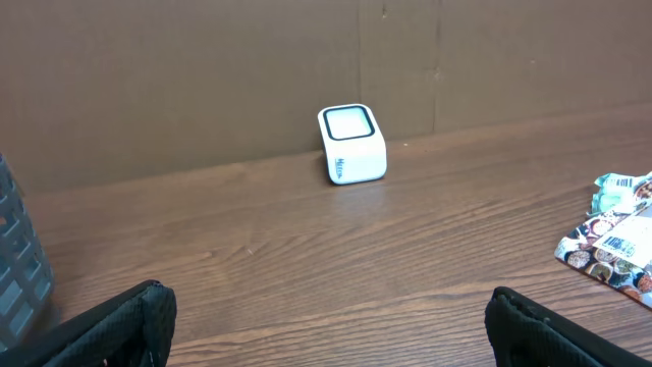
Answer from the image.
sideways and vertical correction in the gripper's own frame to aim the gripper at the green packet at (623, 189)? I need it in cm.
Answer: Right: 34.4cm, then down: 9.9cm.
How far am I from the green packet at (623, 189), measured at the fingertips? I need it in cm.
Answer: 44.8cm.
